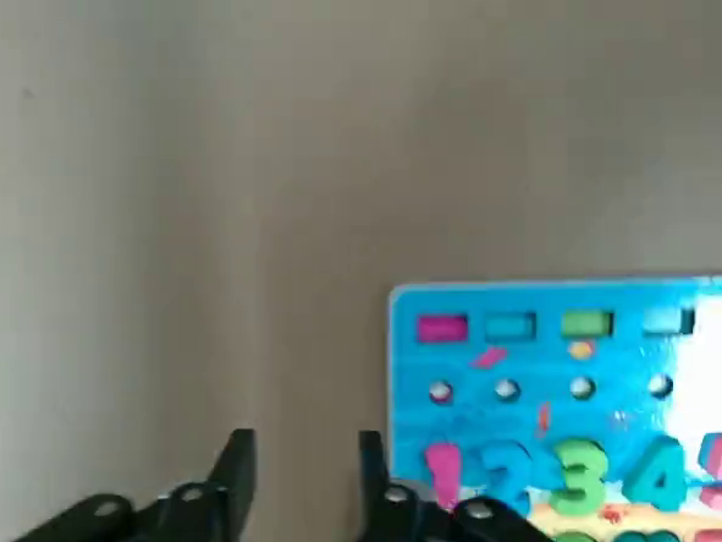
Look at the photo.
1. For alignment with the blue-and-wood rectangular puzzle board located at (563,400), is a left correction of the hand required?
no
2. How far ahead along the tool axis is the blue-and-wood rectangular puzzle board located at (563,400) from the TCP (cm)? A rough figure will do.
8cm
